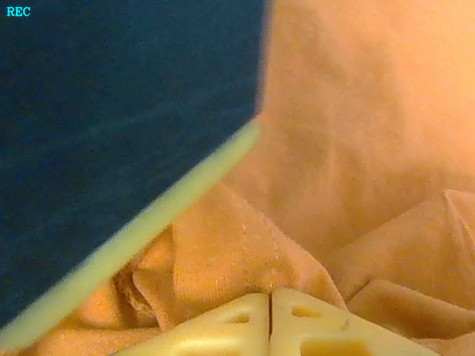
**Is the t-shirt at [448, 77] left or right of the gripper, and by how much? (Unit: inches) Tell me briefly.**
About 2.7 inches to the right.

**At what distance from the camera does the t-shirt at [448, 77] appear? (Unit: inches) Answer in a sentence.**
The camera is 6.8 inches from the t-shirt at [448, 77].

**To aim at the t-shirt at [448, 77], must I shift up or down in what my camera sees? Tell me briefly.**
In the picture, up.

